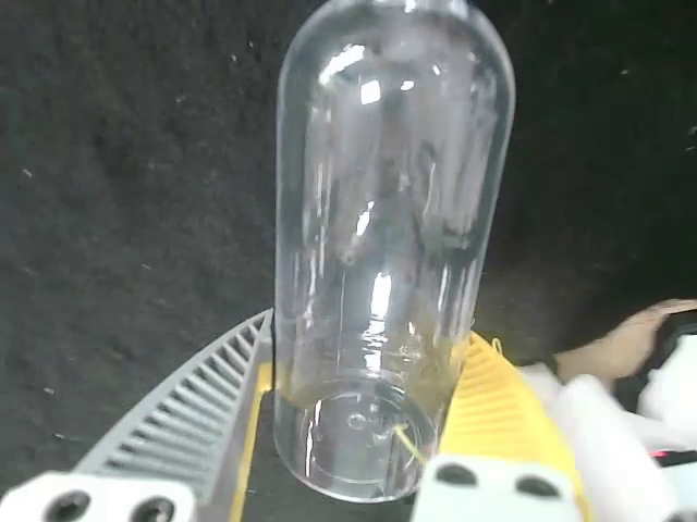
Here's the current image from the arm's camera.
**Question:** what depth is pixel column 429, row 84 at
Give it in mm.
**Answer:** 94 mm

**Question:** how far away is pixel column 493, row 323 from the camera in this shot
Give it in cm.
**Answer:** 16.3 cm

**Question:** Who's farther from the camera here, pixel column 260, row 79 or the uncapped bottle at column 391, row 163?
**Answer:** pixel column 260, row 79

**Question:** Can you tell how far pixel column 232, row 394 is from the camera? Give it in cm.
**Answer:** 10.0 cm

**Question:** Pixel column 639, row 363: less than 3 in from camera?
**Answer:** no

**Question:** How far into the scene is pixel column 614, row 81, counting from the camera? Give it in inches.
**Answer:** 5.2 in

